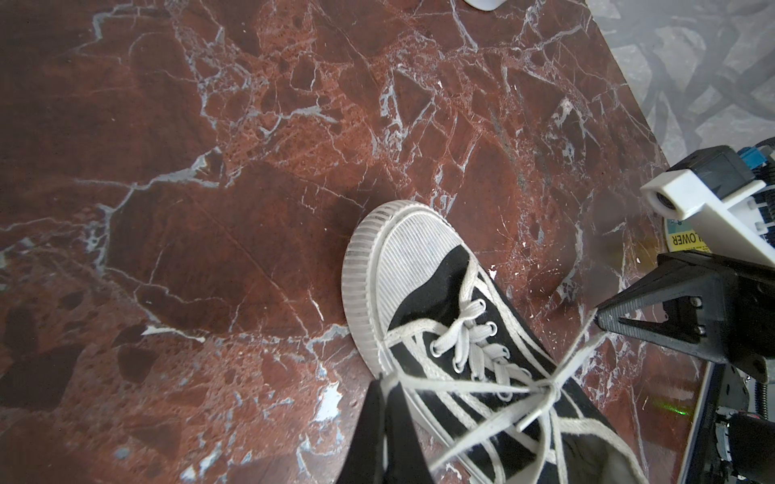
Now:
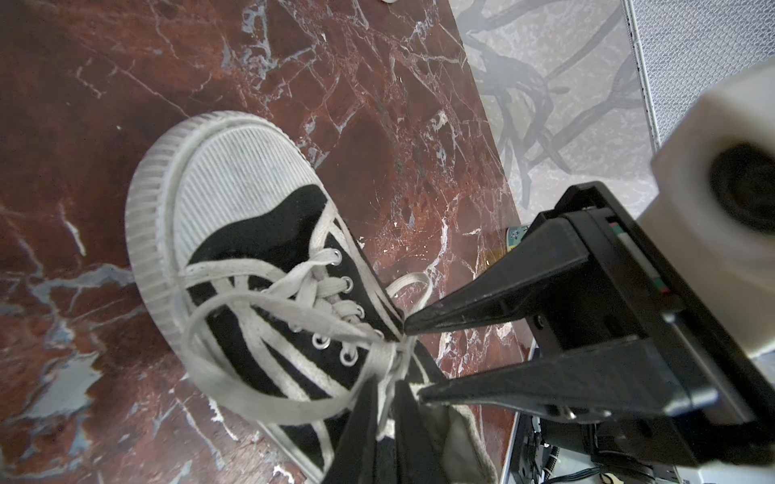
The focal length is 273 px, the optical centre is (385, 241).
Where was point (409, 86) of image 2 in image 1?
[525, 89]
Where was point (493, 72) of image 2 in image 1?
[631, 15]
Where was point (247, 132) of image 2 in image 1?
[408, 222]
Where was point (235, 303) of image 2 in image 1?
[418, 355]
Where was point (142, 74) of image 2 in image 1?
[330, 185]
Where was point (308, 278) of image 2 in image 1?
[462, 328]
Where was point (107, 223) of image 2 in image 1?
[330, 296]
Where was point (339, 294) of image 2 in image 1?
[487, 339]
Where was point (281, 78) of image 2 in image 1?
[412, 142]
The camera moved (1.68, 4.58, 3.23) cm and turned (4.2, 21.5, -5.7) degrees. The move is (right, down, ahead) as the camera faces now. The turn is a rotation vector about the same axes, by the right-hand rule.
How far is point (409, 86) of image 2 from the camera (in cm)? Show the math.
In image 1: (525, 89)
Lens distortion: small, but non-square pixels can throw off triangulation
Estimated depth: about 31.4 cm
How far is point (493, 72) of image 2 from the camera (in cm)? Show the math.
In image 1: (631, 15)
Lens distortion: small, but non-square pixels can throw off triangulation
Estimated depth: about 52.6 cm
